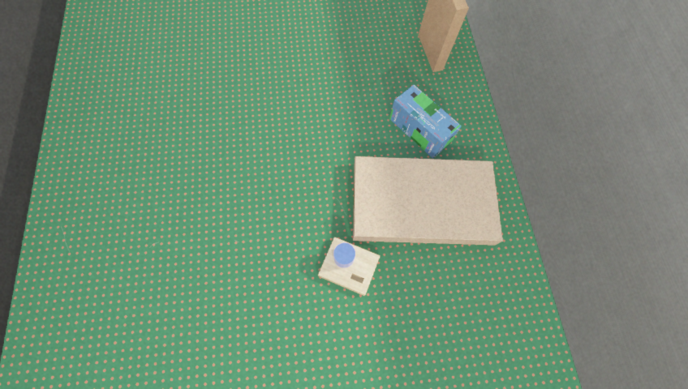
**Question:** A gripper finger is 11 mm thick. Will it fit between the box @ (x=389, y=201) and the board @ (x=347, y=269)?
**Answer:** no

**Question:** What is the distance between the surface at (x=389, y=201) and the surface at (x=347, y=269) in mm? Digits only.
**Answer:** 102

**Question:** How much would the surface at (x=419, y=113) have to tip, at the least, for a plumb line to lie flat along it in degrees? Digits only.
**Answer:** 89

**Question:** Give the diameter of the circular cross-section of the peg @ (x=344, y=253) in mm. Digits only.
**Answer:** 26

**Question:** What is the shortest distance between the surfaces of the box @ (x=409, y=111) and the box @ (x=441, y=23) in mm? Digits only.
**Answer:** 74

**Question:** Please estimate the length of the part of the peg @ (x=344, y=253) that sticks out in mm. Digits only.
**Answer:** 25

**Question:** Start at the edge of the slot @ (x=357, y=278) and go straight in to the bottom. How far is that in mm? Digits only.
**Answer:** 9

